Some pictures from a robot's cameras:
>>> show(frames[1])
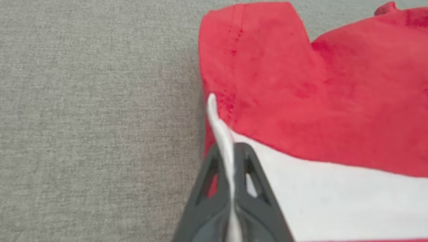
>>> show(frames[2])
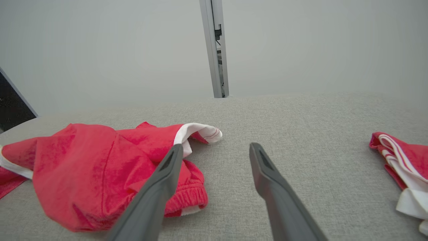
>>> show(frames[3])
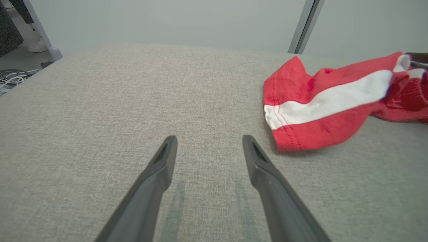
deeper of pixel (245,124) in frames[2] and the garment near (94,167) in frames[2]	Pixel (245,124) in frames[2]
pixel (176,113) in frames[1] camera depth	15.8 centimeters
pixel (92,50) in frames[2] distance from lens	63.9 centimeters
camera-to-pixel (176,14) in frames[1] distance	22.0 centimeters
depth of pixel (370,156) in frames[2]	19.7 centimeters
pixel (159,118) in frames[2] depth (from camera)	33.4 centimeters
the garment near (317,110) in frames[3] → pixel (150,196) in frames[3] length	15.7 centimeters
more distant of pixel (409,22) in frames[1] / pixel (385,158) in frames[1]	Pixel (409,22) in frames[1]
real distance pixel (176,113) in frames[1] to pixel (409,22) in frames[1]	14.8 centimeters
